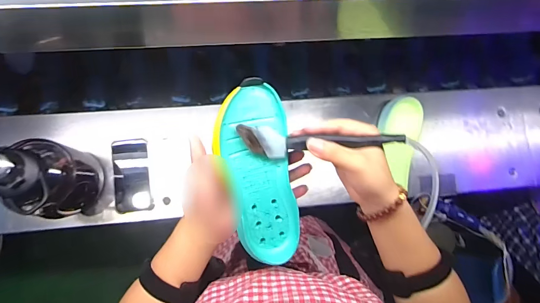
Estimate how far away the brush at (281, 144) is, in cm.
36.5
